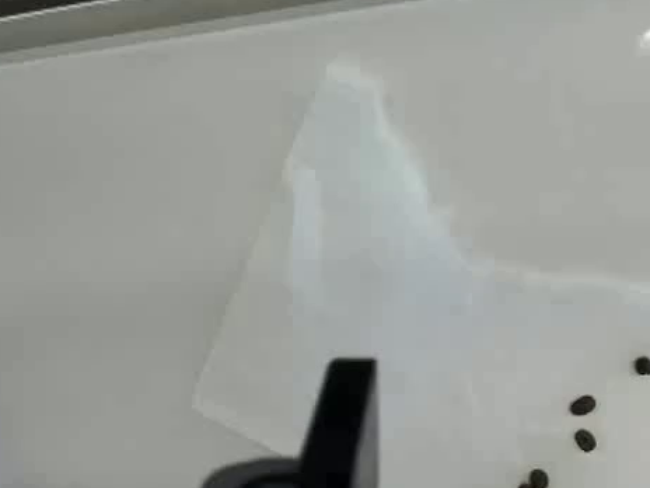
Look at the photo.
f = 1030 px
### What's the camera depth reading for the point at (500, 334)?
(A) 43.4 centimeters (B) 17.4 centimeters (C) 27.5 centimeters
(A)

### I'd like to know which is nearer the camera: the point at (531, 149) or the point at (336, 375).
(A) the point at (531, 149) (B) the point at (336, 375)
(B)

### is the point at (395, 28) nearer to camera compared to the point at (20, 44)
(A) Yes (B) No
(A)

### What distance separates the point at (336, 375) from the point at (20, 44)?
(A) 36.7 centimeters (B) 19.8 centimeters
(A)

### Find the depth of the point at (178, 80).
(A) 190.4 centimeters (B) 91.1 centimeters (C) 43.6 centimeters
(C)

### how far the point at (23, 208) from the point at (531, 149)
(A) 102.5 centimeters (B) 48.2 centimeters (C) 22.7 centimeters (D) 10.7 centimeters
(C)

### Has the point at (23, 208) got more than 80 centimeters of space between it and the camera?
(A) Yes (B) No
(B)

